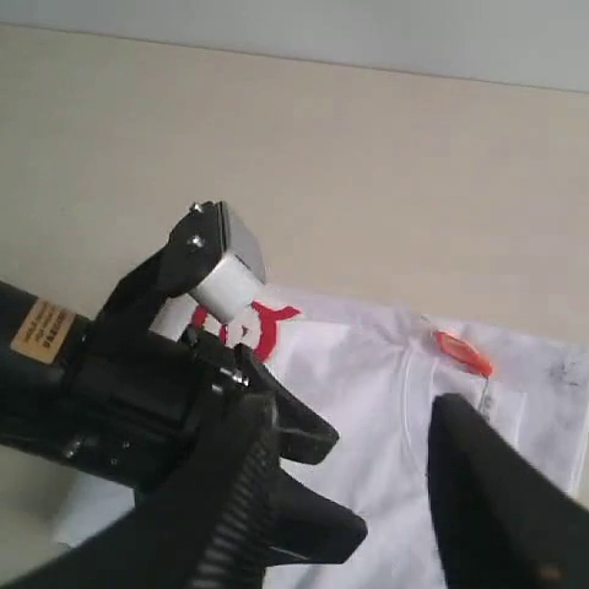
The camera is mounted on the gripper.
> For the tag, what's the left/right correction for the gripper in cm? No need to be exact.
Right 9 cm
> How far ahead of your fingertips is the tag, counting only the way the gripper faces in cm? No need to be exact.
32 cm
